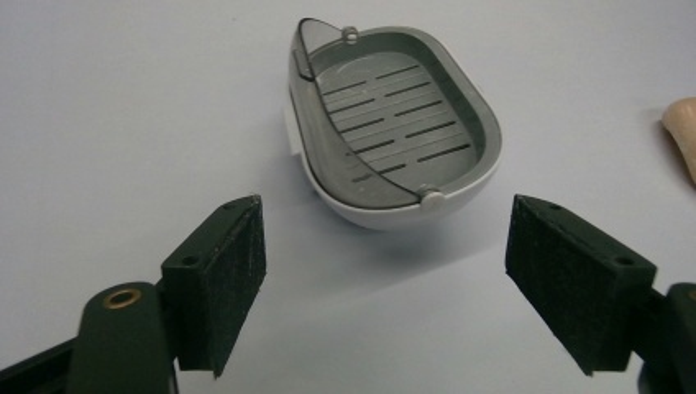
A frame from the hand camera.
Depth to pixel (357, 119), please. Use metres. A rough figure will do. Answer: roughly 0.19 metres
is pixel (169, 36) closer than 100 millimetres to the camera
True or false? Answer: false
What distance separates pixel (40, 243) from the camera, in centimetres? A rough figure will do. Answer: roughly 16 centimetres
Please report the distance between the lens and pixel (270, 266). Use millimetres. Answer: roughly 164 millimetres
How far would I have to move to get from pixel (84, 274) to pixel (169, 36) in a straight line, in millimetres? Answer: roughly 197 millimetres
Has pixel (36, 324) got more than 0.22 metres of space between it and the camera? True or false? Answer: false
